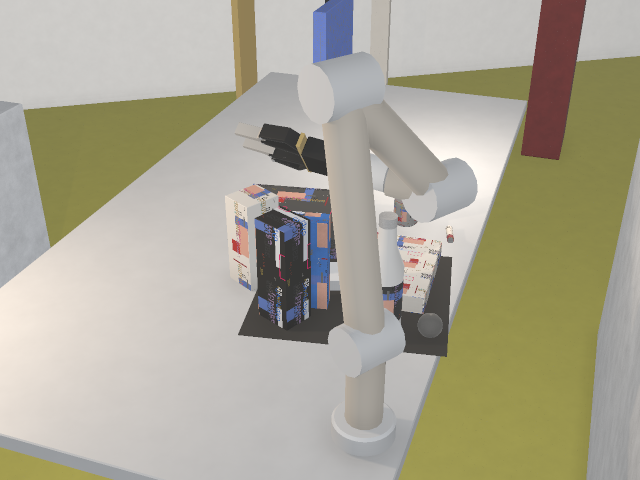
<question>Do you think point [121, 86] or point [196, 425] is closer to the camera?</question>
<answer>point [196, 425]</answer>
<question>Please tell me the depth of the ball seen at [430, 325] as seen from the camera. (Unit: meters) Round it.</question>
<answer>1.3 metres</answer>
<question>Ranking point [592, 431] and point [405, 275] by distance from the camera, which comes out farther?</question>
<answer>point [592, 431]</answer>
